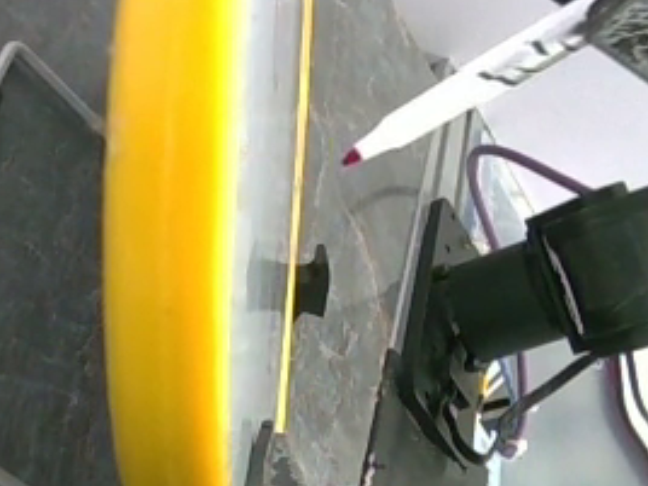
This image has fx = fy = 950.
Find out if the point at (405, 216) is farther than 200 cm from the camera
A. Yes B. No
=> B
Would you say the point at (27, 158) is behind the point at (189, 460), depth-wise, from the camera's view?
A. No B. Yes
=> B
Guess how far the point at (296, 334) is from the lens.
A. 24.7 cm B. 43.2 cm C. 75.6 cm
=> B
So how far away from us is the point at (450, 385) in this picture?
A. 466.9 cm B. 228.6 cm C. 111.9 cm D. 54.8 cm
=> D
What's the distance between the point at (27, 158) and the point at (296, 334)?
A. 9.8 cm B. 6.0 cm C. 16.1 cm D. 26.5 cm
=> C
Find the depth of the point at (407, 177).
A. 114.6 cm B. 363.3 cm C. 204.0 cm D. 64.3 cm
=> D
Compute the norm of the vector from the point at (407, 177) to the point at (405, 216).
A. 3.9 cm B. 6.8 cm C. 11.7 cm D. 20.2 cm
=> A
